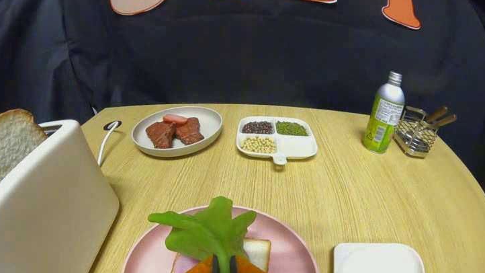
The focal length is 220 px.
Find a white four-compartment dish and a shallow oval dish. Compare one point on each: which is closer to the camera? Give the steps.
White four-compartment dish: at (295, 146), depth ≈ 41.6 cm
Shallow oval dish: at (209, 118), depth ≈ 52.6 cm
Depths: 41.6 < 52.6
Closer: white four-compartment dish
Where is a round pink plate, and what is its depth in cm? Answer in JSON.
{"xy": [292, 269], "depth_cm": 20.7}
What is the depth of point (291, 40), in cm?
53.7
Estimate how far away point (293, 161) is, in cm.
40.0
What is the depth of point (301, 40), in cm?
52.6
